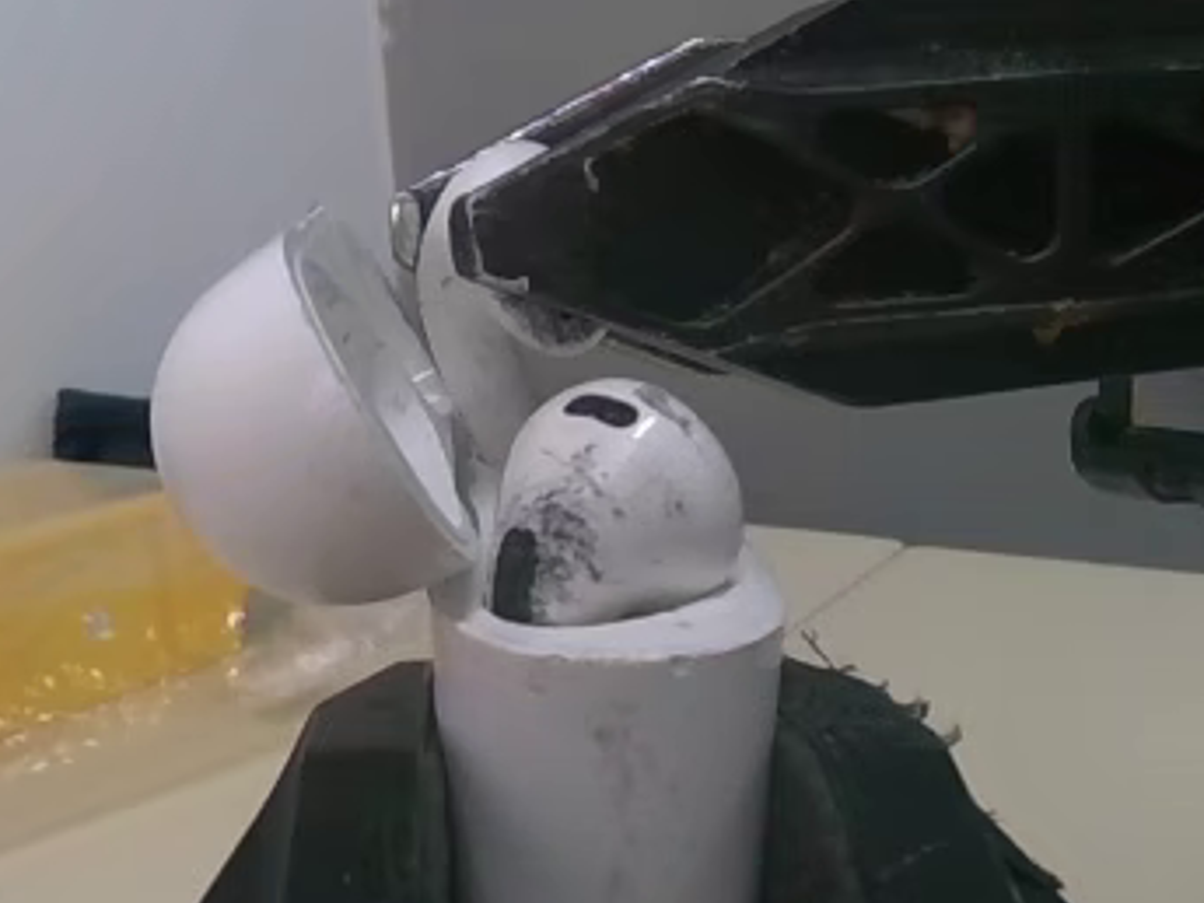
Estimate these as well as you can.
To turn away from the lid, should the wrist camera pan right or left? Format: JSON
Answer:
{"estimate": "right"}
To push the lid off the farther of the photo's left and right edges, which side of it do I poke, right or left? Format: JSON
Answer:
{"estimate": "left"}
